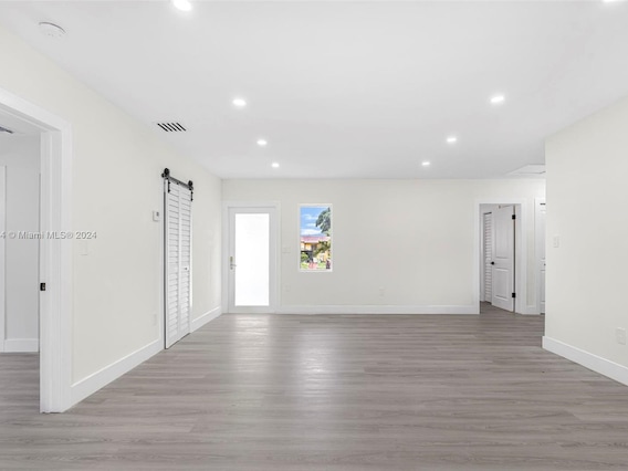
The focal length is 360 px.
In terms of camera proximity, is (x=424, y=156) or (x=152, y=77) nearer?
(x=152, y=77)

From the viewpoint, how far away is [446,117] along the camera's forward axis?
3.55 m

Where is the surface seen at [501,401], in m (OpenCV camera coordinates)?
(1.47, 1.31, 2.83)

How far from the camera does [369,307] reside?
22.0ft

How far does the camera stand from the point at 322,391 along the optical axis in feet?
9.86

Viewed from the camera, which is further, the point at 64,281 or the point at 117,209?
the point at 117,209

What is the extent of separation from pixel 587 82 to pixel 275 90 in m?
2.46

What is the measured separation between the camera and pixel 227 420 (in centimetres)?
250

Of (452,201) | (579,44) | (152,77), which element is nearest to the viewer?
(579,44)

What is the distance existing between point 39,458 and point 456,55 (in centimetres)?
357

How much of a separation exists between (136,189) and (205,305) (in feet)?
8.60

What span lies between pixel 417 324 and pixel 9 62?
18.4 feet

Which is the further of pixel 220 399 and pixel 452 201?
pixel 452 201

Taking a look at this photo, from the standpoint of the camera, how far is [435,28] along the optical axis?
2108 mm

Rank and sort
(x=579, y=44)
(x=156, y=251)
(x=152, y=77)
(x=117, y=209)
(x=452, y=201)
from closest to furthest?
(x=579, y=44)
(x=152, y=77)
(x=117, y=209)
(x=156, y=251)
(x=452, y=201)

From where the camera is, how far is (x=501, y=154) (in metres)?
4.90

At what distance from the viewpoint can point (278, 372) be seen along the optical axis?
349 cm

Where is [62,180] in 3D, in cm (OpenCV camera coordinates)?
(-184, -40, 259)

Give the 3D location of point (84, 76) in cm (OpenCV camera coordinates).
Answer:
(-177, -122, 273)

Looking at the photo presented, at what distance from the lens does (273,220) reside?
263 inches

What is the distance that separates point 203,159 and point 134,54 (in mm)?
2831

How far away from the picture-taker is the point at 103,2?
1888mm

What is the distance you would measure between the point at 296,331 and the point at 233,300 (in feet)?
6.36
